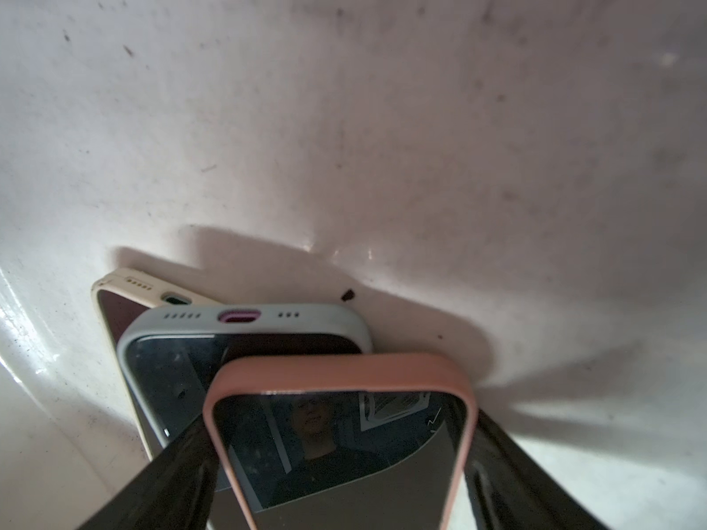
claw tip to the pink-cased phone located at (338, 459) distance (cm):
0.8
